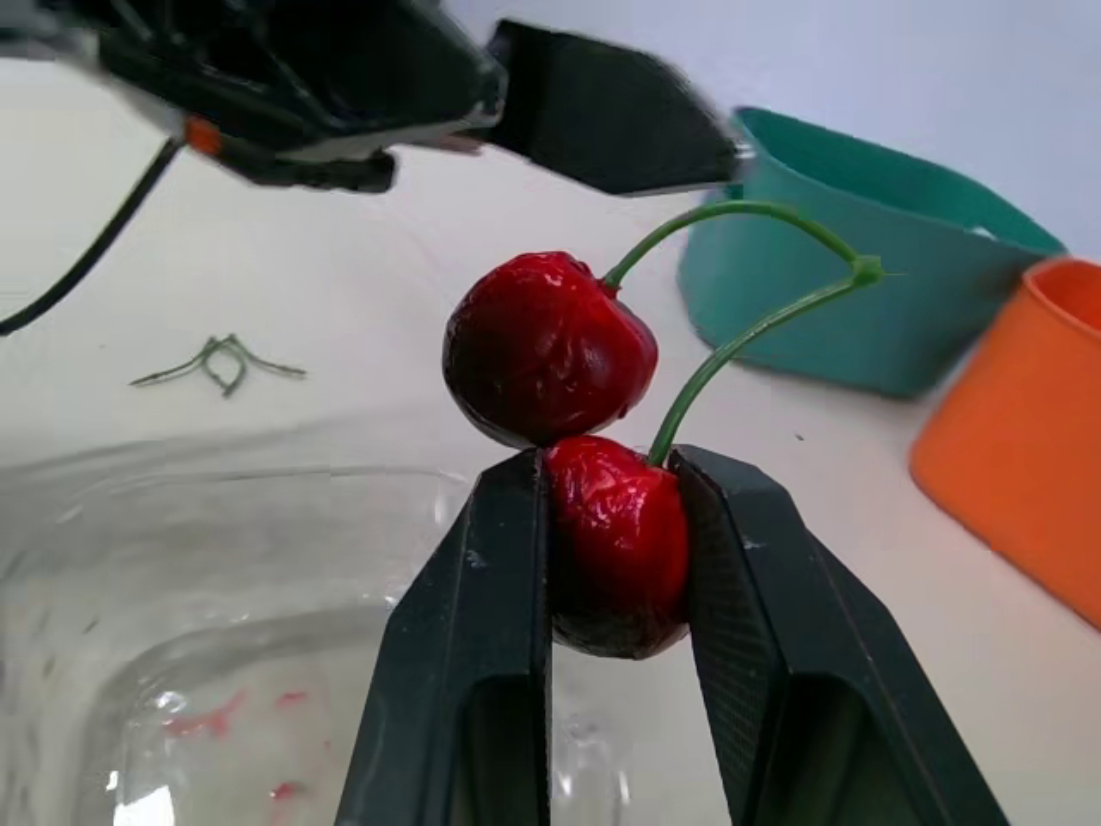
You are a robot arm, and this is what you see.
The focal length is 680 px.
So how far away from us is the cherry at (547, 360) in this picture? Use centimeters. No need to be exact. 9
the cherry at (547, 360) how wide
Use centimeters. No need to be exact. 3
